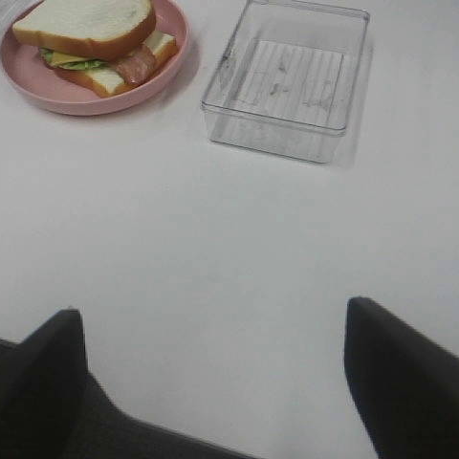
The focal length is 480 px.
I'm trying to aim at the bread located at x=99, y=29 — tell me the sideways and up/down shift. In centimetres, please.
left by 9.9, then up by 7.2
remaining gripper advance to the bread located at x=99, y=29? In centimetres, please. Number only.
41.1
